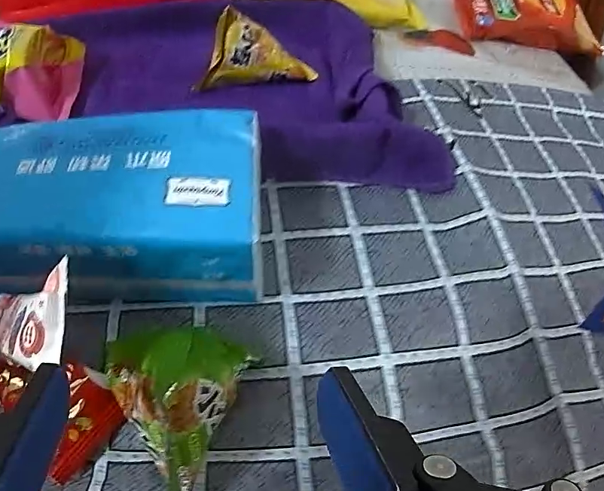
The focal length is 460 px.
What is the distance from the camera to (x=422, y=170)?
0.273 metres

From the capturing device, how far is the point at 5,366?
0.561 feet

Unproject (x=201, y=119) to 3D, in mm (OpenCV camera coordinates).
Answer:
(-47, -62, 217)

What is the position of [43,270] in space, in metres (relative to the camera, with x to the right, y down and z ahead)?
(-0.118, 0.012, 0.189)

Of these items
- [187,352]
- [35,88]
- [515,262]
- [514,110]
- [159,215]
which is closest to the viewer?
[187,352]

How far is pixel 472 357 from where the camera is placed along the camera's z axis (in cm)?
21.1

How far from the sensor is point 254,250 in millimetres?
184

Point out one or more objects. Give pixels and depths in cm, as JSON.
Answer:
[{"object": "purple towel", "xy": [169, 72], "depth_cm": 34.6}, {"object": "green snack", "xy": [184, 388], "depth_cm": 14.1}, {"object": "blue tissue pack", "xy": [107, 199], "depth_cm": 18.3}]

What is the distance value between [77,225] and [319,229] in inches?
5.04

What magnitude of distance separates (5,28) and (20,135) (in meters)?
0.141

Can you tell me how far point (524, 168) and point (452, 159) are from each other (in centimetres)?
6.2

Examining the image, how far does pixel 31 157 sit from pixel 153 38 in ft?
0.761

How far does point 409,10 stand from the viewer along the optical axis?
409 mm

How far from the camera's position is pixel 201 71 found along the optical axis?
1.134 ft

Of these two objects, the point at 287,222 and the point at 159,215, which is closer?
the point at 159,215

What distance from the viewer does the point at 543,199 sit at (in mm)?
281

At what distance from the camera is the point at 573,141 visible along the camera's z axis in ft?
1.073

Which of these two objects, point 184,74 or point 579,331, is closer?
point 579,331
